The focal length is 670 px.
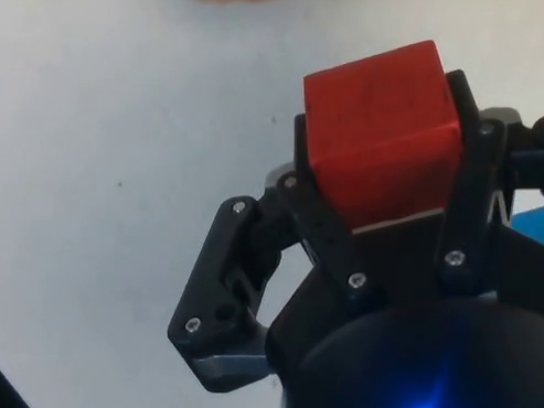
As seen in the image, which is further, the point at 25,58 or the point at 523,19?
the point at 25,58

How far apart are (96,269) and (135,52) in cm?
18.0

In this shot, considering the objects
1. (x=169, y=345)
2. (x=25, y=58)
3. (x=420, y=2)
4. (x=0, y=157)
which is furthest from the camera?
(x=169, y=345)

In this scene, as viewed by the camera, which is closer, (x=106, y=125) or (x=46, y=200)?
(x=106, y=125)

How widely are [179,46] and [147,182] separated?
0.100 m

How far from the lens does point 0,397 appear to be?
59.9cm

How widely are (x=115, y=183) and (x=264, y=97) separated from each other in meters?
0.120

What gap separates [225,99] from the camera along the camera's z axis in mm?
407

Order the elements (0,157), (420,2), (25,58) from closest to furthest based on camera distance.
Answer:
(420,2) < (25,58) < (0,157)

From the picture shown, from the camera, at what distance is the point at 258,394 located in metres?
0.577

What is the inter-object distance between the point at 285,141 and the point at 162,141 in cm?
7.8

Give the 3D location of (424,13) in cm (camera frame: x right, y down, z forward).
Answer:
(8.3, -10.4, 36.8)

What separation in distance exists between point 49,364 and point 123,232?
0.168 m

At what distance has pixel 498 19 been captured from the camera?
0.367 meters

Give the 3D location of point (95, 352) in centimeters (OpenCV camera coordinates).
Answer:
(-14.4, 12.1, 55.5)

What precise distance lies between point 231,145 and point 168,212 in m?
0.072

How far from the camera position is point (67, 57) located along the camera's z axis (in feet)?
1.305

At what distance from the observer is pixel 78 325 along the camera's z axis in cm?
53.7

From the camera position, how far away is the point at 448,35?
37.5 cm

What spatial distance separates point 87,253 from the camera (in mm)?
490

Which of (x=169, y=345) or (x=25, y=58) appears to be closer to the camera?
(x=25, y=58)

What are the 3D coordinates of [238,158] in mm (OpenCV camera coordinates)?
(-21, -29, 432)

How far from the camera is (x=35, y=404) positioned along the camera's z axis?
602 millimetres
